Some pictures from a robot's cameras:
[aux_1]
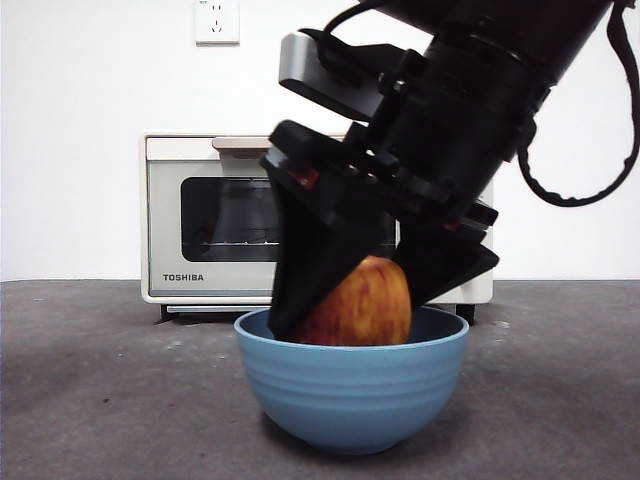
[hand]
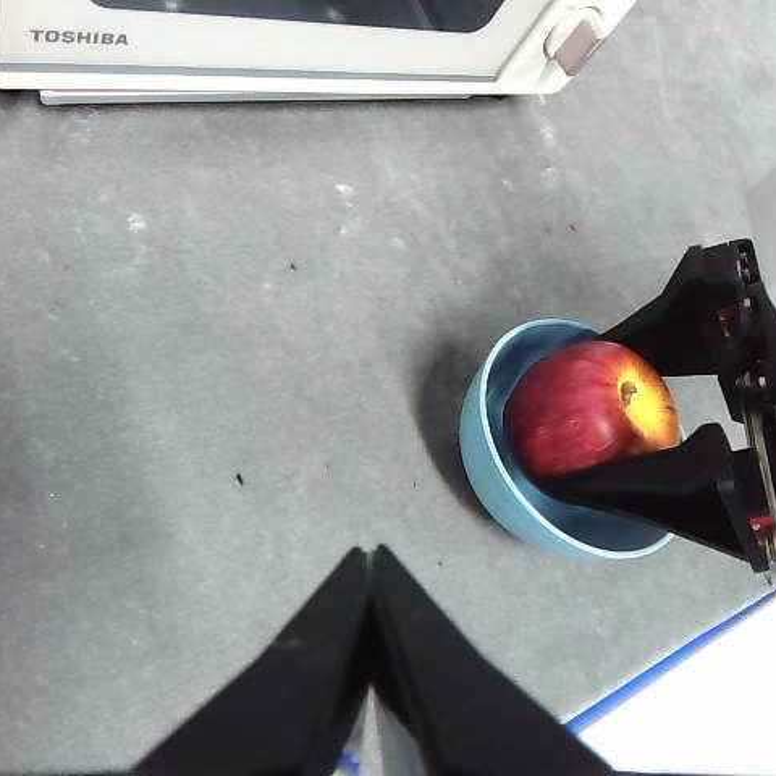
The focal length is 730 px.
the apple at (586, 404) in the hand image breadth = 8cm
